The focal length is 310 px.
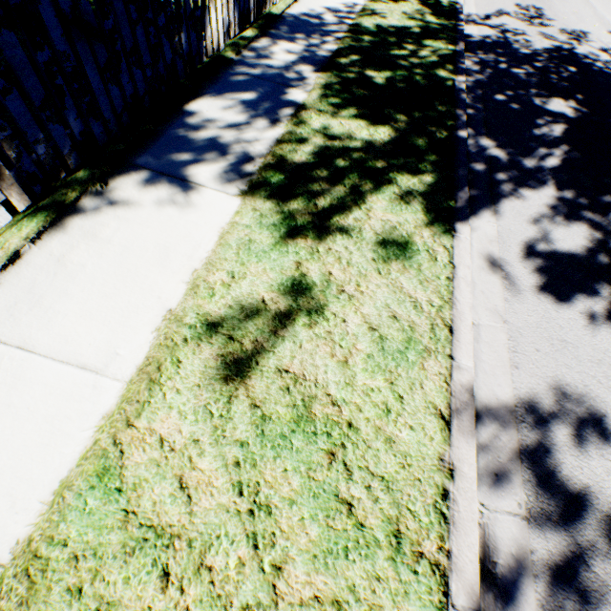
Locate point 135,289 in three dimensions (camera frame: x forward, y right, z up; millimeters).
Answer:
(2105, -1174, 109)

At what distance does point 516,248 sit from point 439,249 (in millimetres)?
978

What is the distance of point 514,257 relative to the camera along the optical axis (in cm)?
298

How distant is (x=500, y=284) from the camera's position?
2764mm

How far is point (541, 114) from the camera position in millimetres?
4836

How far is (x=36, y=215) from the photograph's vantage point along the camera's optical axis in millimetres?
2311

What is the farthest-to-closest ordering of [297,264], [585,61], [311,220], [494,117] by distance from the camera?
[585,61] → [494,117] → [311,220] → [297,264]

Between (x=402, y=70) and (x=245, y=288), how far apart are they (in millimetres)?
4711

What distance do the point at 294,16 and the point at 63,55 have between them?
4.64 meters

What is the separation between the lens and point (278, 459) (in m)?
1.67

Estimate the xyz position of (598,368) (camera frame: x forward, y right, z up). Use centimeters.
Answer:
(242, 232, -50)

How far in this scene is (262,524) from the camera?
151cm

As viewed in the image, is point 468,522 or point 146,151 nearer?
point 468,522

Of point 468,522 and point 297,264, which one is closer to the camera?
point 468,522

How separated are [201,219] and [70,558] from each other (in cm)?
219

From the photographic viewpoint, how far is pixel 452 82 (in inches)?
186

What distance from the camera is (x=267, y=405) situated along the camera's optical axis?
182 centimetres

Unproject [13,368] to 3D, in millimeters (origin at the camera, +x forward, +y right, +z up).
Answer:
(1740, -1661, -356)

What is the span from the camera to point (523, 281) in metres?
2.83

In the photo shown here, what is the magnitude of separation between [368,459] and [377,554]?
0.42 meters

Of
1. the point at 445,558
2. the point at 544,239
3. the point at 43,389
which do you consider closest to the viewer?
the point at 445,558

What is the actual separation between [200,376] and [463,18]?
32.1ft

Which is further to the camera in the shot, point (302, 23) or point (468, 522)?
point (302, 23)
